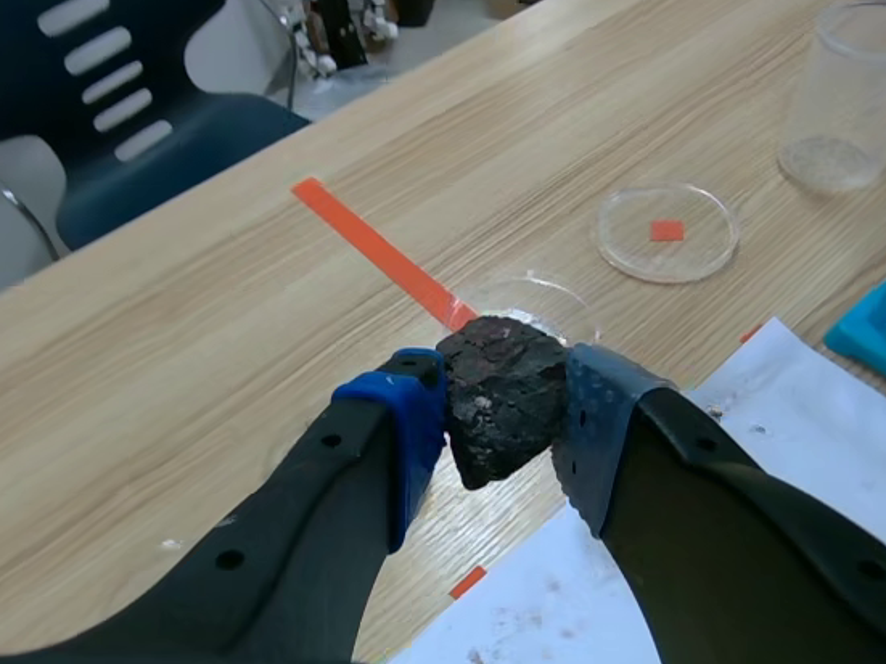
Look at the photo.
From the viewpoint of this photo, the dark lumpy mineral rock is 0.13 m away.
